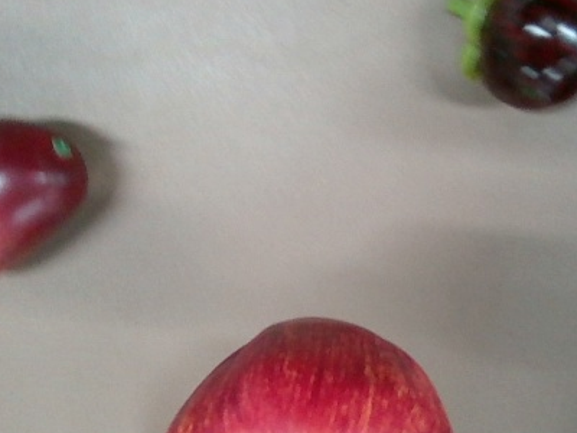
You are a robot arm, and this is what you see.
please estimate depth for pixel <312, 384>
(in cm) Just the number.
11.2

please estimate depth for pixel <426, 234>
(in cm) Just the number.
29.8

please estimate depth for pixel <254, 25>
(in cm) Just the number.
29.0

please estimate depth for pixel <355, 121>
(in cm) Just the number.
29.2

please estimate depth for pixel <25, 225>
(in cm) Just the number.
28.2

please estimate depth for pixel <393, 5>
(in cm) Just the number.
27.7

